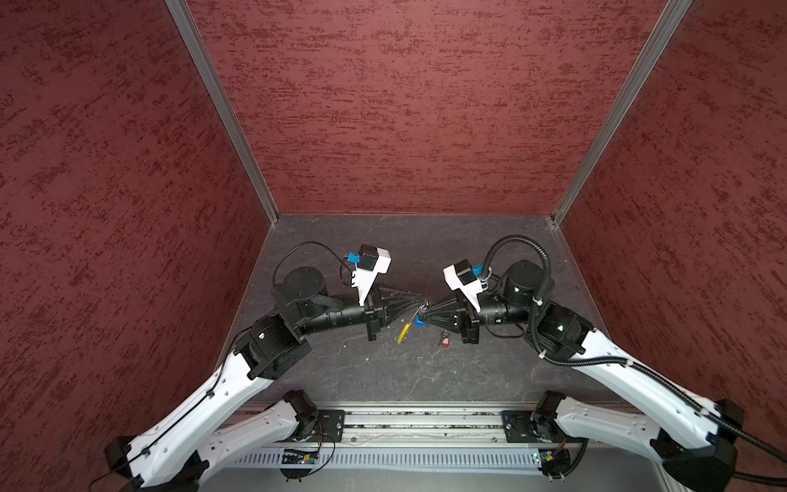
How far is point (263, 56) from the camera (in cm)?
81.2
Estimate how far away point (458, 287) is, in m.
0.50
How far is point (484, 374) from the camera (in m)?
0.84
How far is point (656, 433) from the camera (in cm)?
48.3
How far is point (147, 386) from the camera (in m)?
0.66
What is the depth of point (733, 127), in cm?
61.2
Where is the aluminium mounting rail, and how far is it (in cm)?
(364, 427), 76.7 cm
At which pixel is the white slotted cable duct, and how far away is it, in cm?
(329, 459), 69.8 cm
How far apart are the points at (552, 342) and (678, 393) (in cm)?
16.8
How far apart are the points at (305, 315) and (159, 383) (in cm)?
53.3
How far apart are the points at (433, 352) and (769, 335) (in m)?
0.69
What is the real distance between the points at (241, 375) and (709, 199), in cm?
97.4
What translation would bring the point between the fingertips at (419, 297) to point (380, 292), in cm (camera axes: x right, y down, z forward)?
-6.5, -1.5, -3.7
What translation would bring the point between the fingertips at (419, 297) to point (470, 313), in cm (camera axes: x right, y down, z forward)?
9.0, 2.7, -0.7
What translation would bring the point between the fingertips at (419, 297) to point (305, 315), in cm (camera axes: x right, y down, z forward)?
-17.1, 1.0, -8.7
